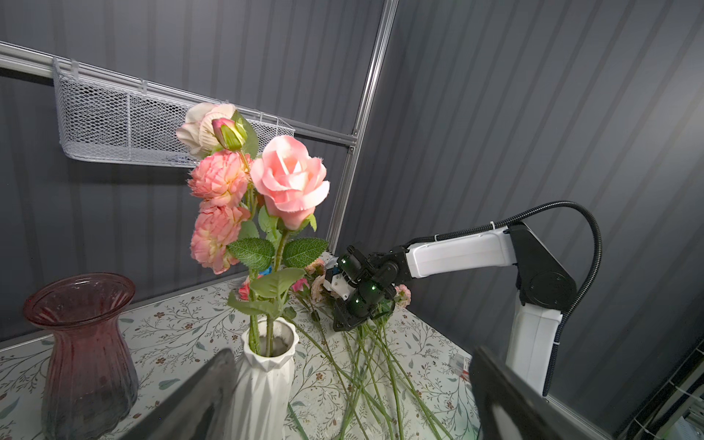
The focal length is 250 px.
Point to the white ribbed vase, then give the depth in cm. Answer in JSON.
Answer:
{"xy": [267, 384], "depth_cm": 29.9}

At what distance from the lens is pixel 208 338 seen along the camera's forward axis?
55.9 centimetres

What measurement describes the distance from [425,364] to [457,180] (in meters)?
0.512

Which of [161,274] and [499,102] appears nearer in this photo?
[161,274]

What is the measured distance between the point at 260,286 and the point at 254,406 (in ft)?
0.619

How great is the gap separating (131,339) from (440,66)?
1.035 metres

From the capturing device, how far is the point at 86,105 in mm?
399

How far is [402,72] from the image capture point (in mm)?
850

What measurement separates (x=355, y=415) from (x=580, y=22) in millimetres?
958

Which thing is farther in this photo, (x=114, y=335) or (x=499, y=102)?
(x=499, y=102)

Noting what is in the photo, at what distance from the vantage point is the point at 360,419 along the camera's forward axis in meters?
0.495

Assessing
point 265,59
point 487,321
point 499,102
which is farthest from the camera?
point 487,321

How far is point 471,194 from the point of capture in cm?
75.7

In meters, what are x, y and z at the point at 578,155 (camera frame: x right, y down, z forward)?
(0.550, -0.148, 0.598)

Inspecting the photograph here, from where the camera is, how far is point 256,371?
0.973 ft

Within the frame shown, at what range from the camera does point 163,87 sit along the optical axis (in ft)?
1.564

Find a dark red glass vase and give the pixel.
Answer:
[83,343]

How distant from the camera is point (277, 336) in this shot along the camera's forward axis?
344 mm

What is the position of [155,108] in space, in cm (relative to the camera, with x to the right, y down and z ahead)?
(-37.7, -20.0, 46.9)
